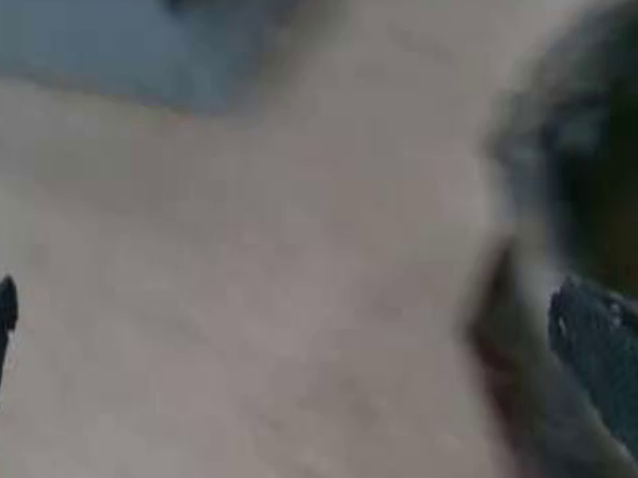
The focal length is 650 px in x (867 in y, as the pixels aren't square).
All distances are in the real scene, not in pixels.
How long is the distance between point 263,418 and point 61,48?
54.9 cm

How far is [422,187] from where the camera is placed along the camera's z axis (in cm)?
62.4

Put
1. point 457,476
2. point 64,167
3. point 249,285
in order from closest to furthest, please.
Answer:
point 457,476, point 249,285, point 64,167

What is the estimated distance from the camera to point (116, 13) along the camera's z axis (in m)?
0.779

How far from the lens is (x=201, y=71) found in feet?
2.535

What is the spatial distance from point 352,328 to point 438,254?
93mm

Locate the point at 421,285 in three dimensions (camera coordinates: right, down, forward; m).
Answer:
(0.083, 0.030, 0.557)

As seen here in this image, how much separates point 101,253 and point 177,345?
0.461 feet

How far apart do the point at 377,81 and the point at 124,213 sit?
0.960 feet

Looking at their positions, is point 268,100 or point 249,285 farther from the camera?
point 268,100

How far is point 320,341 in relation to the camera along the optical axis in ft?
1.761

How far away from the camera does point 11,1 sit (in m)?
0.844

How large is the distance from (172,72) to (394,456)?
0.478 metres

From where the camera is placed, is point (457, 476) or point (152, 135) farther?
point (152, 135)

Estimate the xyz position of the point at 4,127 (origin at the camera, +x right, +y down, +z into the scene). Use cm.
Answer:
(-40.9, -11.0, 80.4)

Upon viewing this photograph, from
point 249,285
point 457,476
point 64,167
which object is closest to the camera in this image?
point 457,476

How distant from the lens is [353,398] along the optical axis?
0.500m

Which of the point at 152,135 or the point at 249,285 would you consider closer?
the point at 249,285

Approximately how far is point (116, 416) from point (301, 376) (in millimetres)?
156

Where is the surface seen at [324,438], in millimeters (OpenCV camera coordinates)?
(3, 112, 484)

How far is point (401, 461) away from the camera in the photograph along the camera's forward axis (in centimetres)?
46.6

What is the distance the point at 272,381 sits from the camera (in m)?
0.520

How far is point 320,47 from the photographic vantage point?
783mm
